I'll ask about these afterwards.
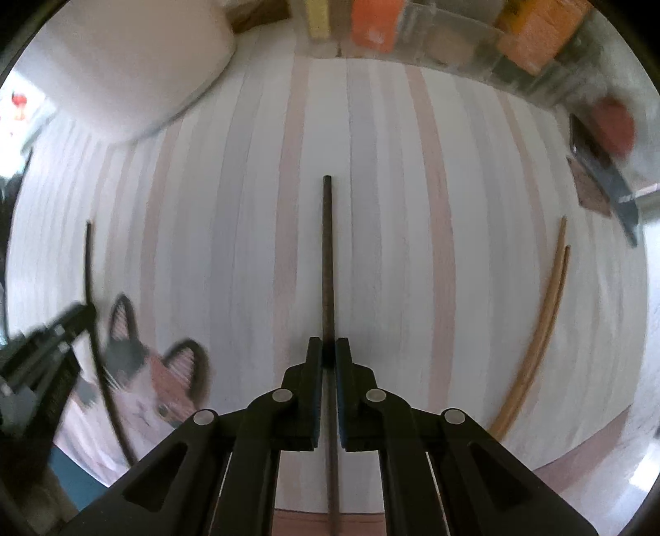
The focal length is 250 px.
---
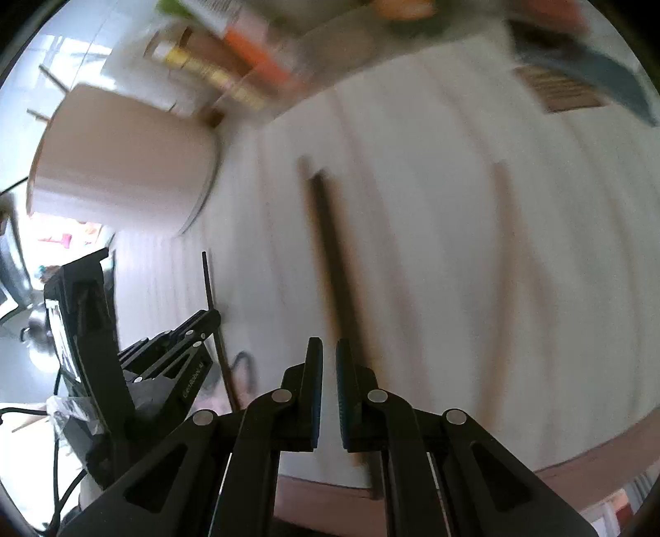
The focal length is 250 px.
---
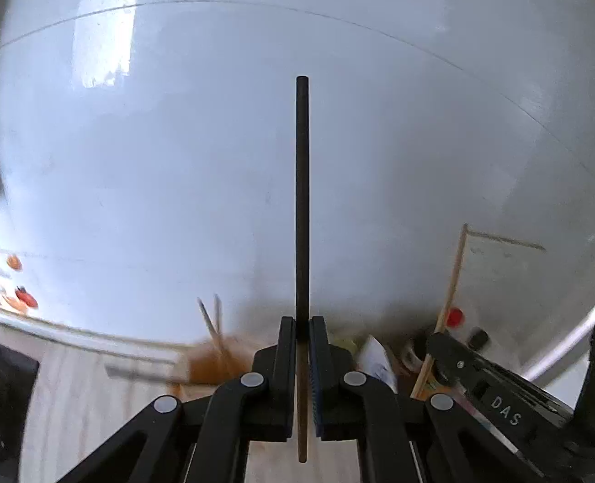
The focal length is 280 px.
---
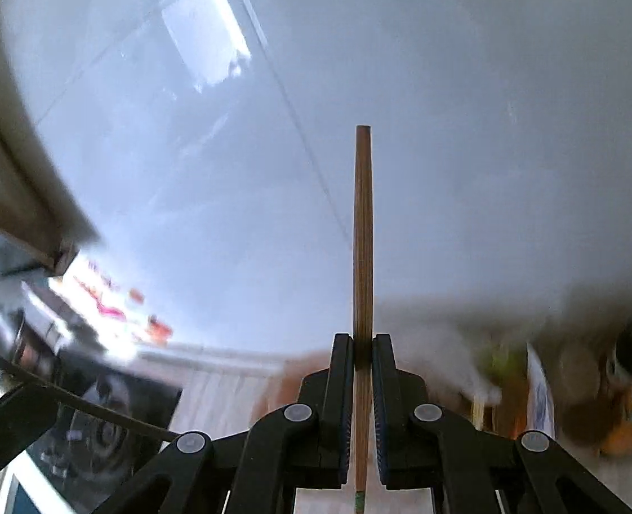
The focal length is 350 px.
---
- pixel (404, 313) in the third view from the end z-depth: 0.155 m
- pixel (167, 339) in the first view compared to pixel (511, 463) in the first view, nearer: pixel (511, 463) in the first view
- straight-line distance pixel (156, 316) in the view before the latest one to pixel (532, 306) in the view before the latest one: 0.727 m
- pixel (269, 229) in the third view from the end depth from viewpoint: 0.212 m
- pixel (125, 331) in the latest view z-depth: 0.631 m
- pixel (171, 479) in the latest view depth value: 0.060 m
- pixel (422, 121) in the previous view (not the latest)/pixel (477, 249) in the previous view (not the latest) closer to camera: pixel (422, 121) in the previous view (not the latest)
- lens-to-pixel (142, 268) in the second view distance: 0.363 m
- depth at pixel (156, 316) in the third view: 0.354 m
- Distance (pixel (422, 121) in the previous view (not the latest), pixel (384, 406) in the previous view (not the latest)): 0.256 m
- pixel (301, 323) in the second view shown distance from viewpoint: 0.191 m
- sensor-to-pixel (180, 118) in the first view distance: 0.166 m
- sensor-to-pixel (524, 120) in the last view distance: 0.176 m
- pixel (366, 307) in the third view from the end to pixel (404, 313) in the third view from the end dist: 0.026 m
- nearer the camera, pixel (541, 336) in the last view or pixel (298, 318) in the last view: pixel (541, 336) in the last view
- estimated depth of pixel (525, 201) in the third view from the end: 0.120 m
